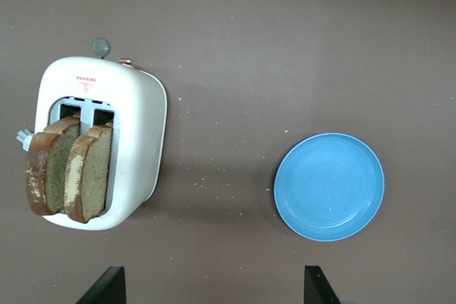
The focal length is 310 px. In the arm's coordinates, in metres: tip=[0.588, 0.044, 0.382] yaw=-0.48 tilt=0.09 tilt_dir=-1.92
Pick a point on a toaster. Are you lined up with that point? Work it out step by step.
Toaster: at (142, 137)
Spot straight below the gripper: (226, 153)
Gap right in the picture ~ -0.108 m
Gap up in the picture ~ 0.047 m
Picture right, in the arm's axes = (cos(yaw), sin(yaw)) = (cos(-0.48), sin(-0.48)) = (0.887, -0.462)
Picture up, in the arm's axes = (-sin(yaw), cos(yaw)) = (0.462, 0.887)
Move = gap right * picture right + gap up * picture up = -0.108 * (0.887, -0.462) + 0.047 * (0.462, 0.887) = (-0.074, 0.092) m
Target = tip + move = (0.588, 0.044) + (-0.074, 0.092) = (0.514, 0.136) m
Distance to move = sqrt((-0.074)**2 + 0.092**2) = 0.118 m
Lined up (within 0.02 m)? 0.118 >= 0.02, so no
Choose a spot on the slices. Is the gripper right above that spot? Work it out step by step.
Slices: at (68, 170)
Spot straight below the gripper: (226, 153)
Gap right in the picture ~ -0.160 m
Gap up in the picture ~ 0.025 m (measured parallel to the ground, though from here the point appears below the landing spot)
Picture right, in the arm's axes = (cos(yaw), sin(yaw)) = (cos(-0.48), sin(-0.48)) = (0.887, -0.462)
Picture up, in the arm's axes = (-sin(yaw), cos(yaw)) = (0.462, 0.887)
Move = gap right * picture right + gap up * picture up = -0.160 * (0.887, -0.462) + 0.025 * (0.462, 0.887) = (-0.130, 0.096) m
Target = tip + move = (0.588, 0.044) + (-0.130, 0.096) = (0.458, 0.140) m
Distance to move = sqrt((-0.130)**2 + 0.096**2) = 0.162 m
Lined up (within 0.02 m)? 0.162 >= 0.02, so no
